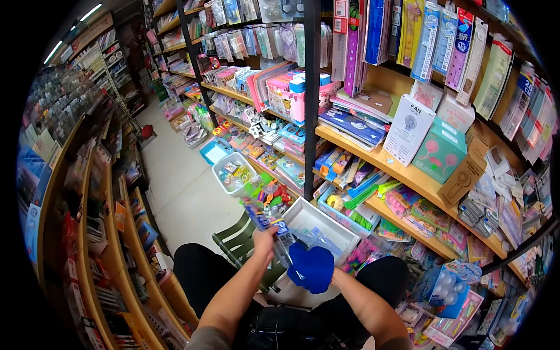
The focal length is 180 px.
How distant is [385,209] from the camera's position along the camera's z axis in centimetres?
59.2

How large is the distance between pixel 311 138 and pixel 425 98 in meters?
0.413

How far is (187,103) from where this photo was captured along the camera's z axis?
1644 mm

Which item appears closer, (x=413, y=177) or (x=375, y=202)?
(x=413, y=177)

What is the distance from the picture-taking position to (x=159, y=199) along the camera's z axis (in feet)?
3.699

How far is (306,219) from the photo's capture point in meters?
1.002

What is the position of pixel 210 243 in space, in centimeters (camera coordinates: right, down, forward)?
(-46.0, 39.2, 90.8)

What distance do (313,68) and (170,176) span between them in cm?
139.8

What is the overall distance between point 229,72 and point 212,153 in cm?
71.1

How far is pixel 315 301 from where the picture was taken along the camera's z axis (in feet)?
2.374

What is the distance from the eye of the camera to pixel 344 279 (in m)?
0.384

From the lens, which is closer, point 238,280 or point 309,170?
point 238,280

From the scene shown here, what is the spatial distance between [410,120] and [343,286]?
453mm

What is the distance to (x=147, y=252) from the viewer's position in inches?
27.45

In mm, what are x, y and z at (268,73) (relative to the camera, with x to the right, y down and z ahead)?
(-80, -369, 569)

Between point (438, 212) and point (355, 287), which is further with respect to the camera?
point (438, 212)

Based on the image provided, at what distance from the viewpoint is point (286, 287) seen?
0.788 metres

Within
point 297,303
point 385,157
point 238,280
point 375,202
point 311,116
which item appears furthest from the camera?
point 297,303

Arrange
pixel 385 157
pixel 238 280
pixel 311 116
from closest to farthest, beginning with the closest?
pixel 238 280 < pixel 385 157 < pixel 311 116

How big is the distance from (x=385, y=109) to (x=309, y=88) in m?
0.235

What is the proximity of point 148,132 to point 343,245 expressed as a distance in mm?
2542

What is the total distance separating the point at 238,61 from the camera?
100.5cm

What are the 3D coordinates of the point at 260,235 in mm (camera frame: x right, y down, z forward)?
(-82, 162, 460)
